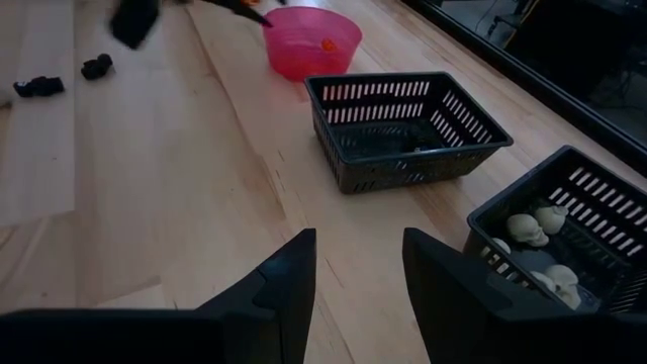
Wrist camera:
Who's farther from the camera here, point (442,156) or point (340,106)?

Point (340,106).

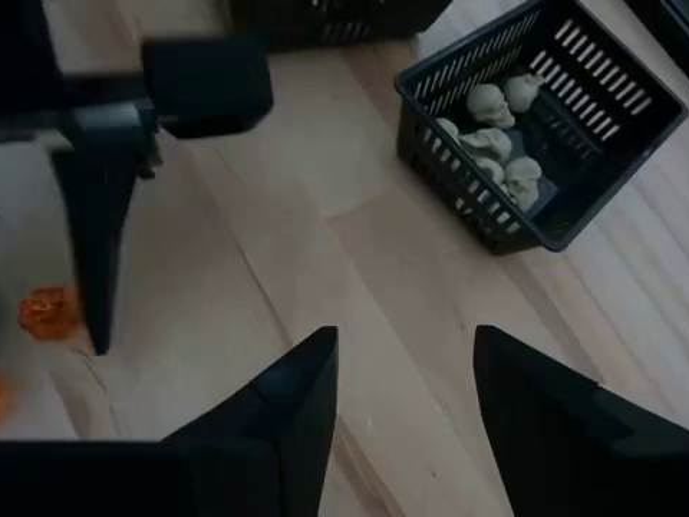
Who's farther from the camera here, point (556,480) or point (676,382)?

Point (676,382).

